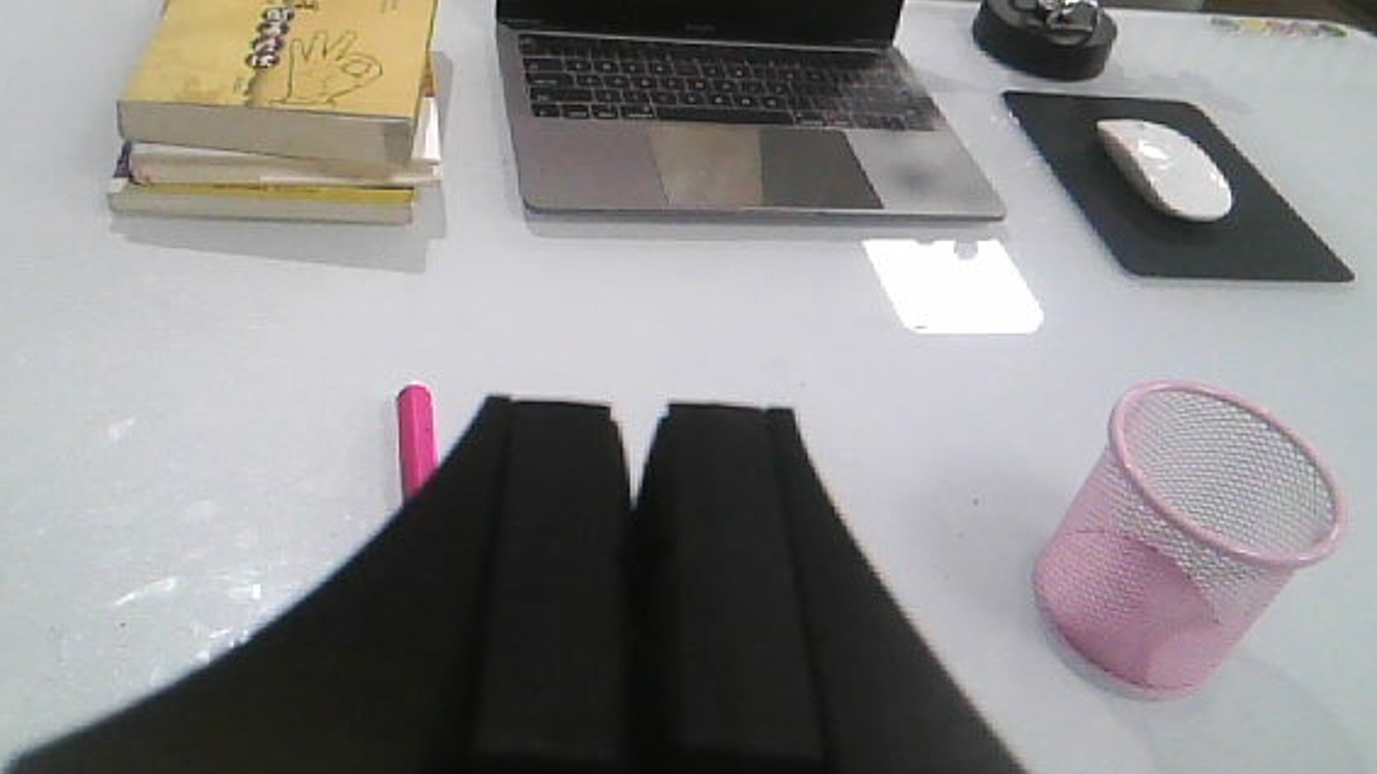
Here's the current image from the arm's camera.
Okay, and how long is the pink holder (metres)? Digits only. 0.123
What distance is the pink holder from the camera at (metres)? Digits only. 0.458
